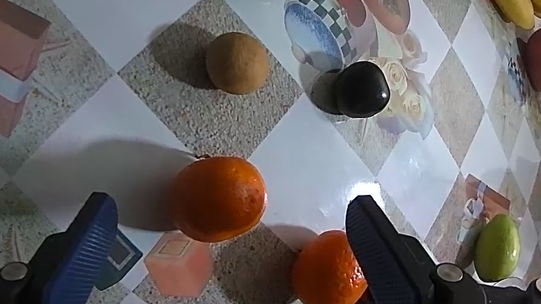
the tan round fruit at (238, 61) depth from viewpoint:
6 inches
the tan round fruit at (238, 61) breadth:
1 inch
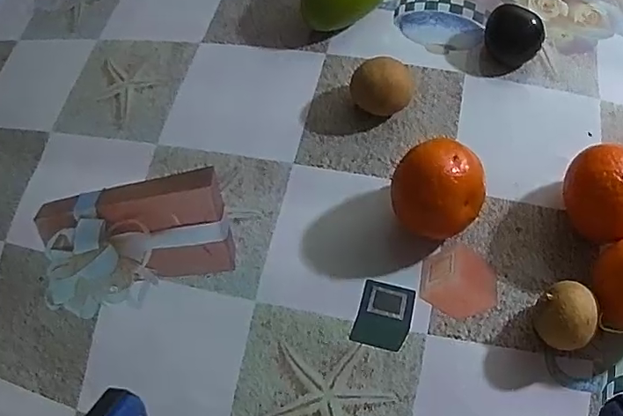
the orange at (437, 182) depth from viewpoint:
7 inches
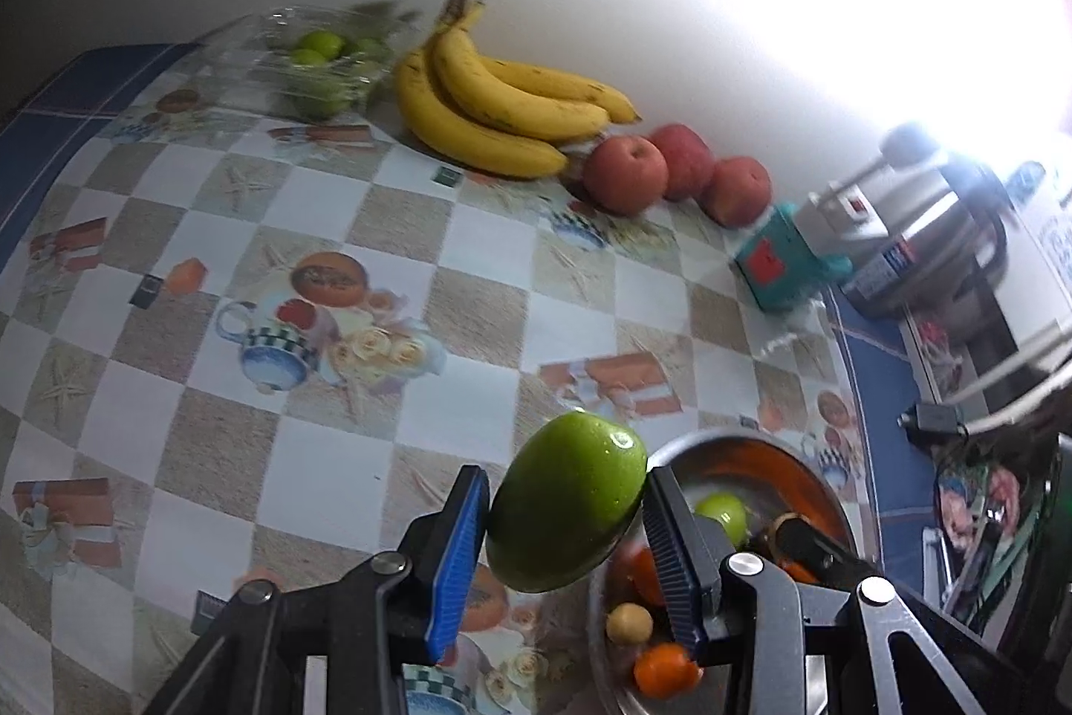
the steel bowl depth from viewpoint:
12 inches
